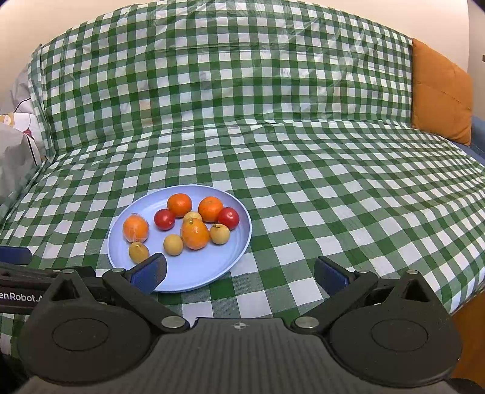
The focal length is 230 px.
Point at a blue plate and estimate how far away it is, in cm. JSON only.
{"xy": [191, 270], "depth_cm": 26.3}
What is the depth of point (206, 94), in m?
0.602
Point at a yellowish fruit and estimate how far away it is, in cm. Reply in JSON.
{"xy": [172, 244], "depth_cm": 27.0}
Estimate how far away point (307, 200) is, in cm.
37.3
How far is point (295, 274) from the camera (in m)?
0.256
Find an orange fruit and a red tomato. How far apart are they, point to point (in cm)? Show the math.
Orange fruit: pixel (179, 204), depth ≈ 32.6 cm
Red tomato: pixel (228, 216), depth ≈ 30.3 cm
Difference across the image ≈ 7.5 cm
Depth difference = 32.6 - 30.3 = 2.3 cm
Distance = √(difference across the image² + depth difference²) = √(7.5² + 2.3²) = 7.8 cm
